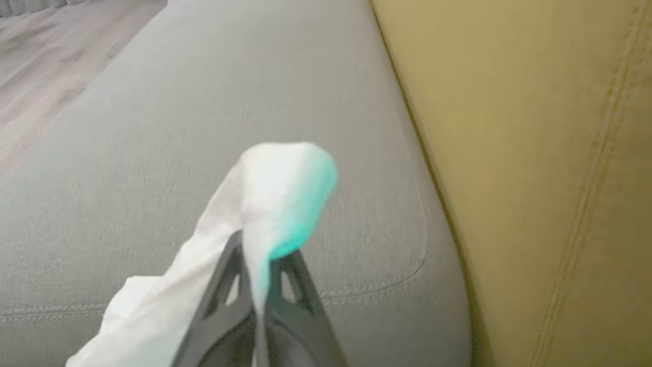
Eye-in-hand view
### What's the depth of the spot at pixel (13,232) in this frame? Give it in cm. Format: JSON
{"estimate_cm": 46.9}

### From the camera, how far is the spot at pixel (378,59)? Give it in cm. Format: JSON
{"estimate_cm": 78.7}

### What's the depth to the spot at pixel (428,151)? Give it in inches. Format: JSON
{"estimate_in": 24.3}

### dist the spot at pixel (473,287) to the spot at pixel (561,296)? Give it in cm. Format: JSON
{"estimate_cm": 11.2}

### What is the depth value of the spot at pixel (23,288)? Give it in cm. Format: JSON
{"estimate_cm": 41.7}

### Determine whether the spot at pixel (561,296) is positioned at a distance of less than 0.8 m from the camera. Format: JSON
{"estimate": true}

